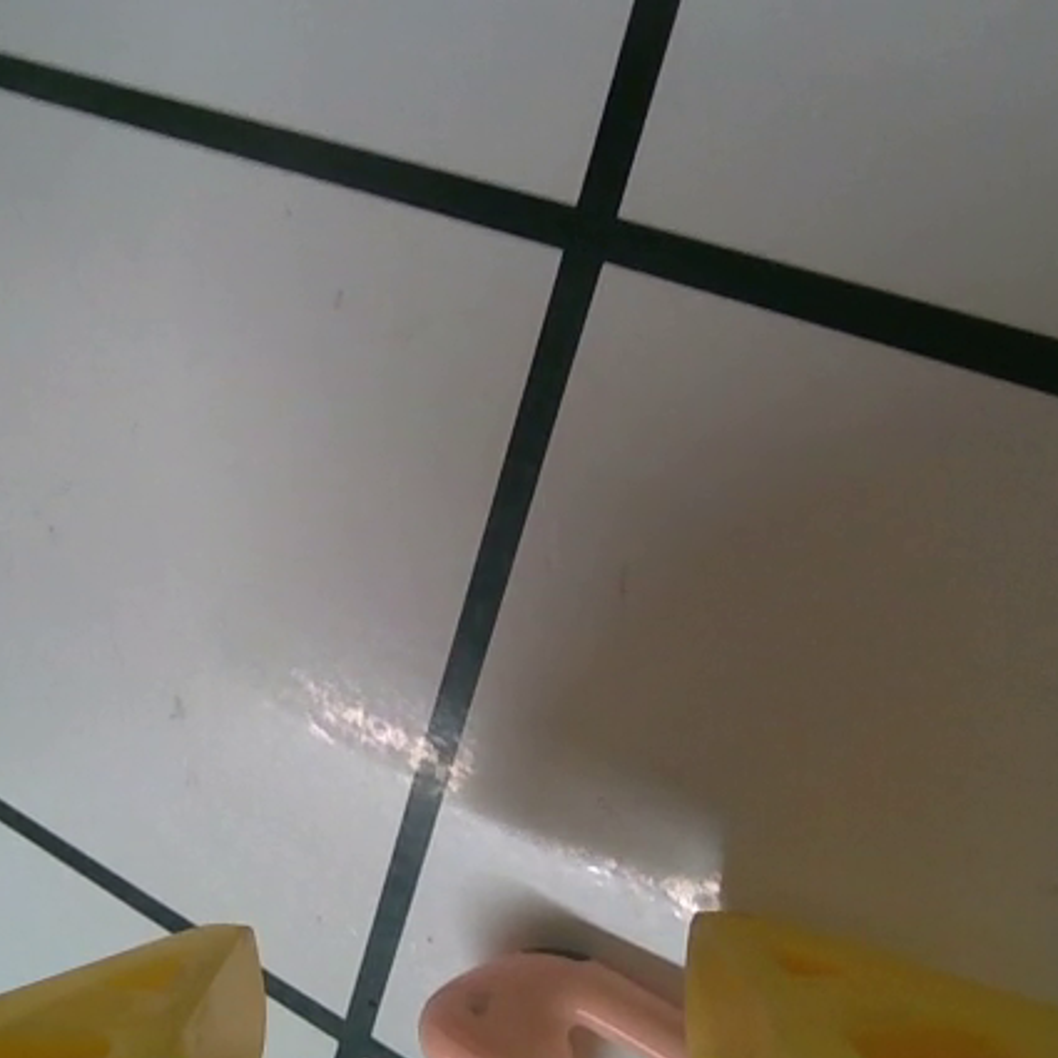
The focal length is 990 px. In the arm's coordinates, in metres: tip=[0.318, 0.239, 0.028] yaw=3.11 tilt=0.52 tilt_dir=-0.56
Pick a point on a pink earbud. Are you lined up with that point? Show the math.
Pink earbud: at (524, 1046)
Spot straight below the gripper: (536, 891)
Gap right in the image ≈ 0.002 m
Gap up in the image ≈ -0.012 m
Image right, in the arm's axes = (cos(yaw), sin(yaw)) = (cos(3.11), sin(3.11)) = (-1.000, 0.032)
Image up, in the arm's axes = (-sin(yaw), cos(yaw)) = (-0.032, -1.000)
Move = gap right * image right + gap up * image up = 0.002 * (-1.000, 0.032) + (-0.012) * (-0.032, -1.000) = (-0.002, 0.012) m
Target = tip + move = (0.318, 0.239) + (-0.002, 0.012) = (0.316, 0.251) m
Distance to move = sqrt((-0.002)^2 + 0.012^2) = 0.012 m
Lined up (within 0.02 m)? 0.012 < 0.02, so yes
